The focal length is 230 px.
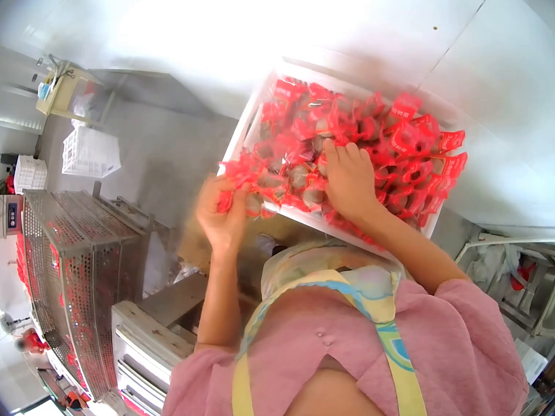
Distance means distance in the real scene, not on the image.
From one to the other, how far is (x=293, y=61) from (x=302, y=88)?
0.073m

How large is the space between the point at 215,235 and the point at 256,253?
3.046 feet

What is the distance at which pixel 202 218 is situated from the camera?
0.296 m

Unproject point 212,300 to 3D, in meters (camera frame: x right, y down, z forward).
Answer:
(-0.101, 0.144, 0.320)

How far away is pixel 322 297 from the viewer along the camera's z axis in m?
0.257

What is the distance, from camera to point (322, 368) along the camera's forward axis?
16.3 centimetres

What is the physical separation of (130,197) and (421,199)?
1838 millimetres

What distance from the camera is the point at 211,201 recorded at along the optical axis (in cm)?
29.5

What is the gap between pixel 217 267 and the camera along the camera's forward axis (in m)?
0.318

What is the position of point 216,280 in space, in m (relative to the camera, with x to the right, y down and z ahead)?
(-0.091, 0.109, 0.318)

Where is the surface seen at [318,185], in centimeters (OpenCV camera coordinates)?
(7.7, -4.3, 41.6)

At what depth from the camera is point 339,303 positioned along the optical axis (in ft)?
0.794

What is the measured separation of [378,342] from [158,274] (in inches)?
63.72

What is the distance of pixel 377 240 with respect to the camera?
30.7 centimetres

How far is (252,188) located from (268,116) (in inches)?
11.21

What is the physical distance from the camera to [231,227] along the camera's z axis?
0.305m

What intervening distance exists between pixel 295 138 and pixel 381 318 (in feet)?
1.331

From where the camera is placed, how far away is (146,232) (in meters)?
0.976
